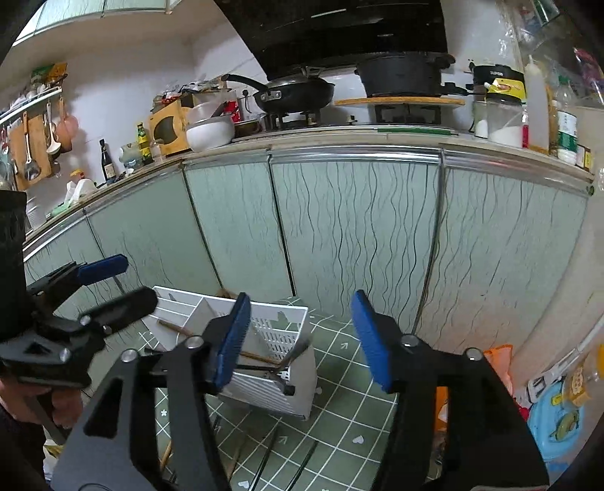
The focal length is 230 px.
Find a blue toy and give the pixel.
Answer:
(558, 419)

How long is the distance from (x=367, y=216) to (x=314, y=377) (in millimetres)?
451

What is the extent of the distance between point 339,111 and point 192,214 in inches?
35.08

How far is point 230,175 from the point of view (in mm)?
814

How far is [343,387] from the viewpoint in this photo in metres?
0.359

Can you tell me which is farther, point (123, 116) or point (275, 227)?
point (123, 116)

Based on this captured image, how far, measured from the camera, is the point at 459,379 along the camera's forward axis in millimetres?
54

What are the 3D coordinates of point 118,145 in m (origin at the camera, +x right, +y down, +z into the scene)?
(-1.171, -0.625, 1.056)

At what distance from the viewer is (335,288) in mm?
829

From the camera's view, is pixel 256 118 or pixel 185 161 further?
pixel 256 118

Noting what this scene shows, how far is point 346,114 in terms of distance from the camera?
101.5cm

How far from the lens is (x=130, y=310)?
0.338 feet

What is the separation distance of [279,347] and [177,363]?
278 millimetres

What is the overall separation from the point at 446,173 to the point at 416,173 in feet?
0.262

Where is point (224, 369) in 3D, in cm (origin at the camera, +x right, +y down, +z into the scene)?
(-2.6, 4.5, 6.9)

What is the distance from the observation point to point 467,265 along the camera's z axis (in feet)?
1.711

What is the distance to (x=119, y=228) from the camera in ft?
2.363

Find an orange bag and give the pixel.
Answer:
(498,363)

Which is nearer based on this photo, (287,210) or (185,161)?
(287,210)
